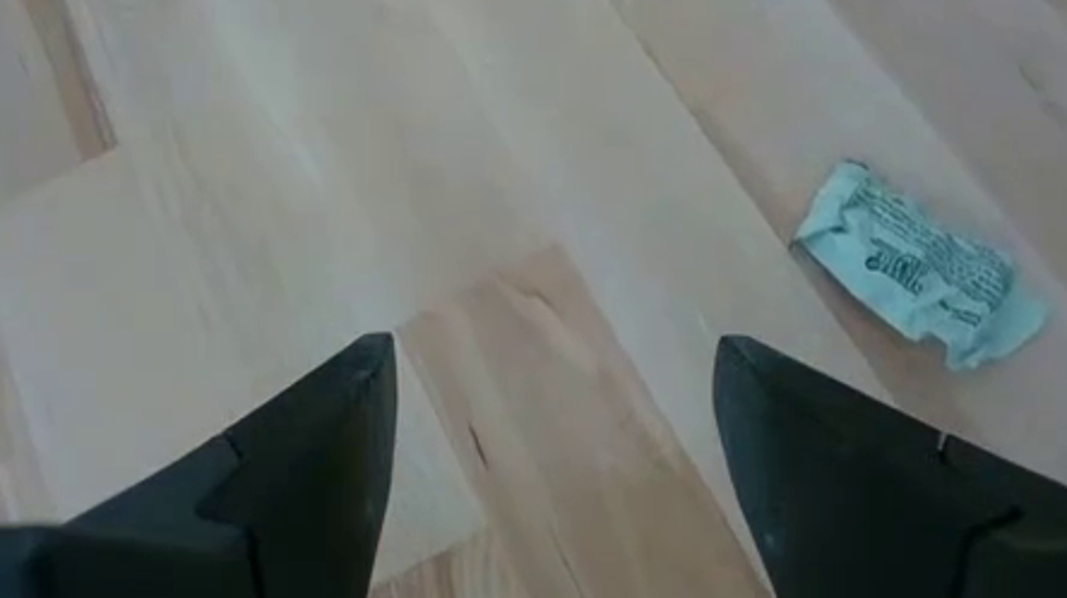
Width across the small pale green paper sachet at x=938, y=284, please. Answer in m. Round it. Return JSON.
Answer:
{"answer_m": 0.02}
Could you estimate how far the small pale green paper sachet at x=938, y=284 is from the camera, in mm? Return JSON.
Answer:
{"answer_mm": 162}
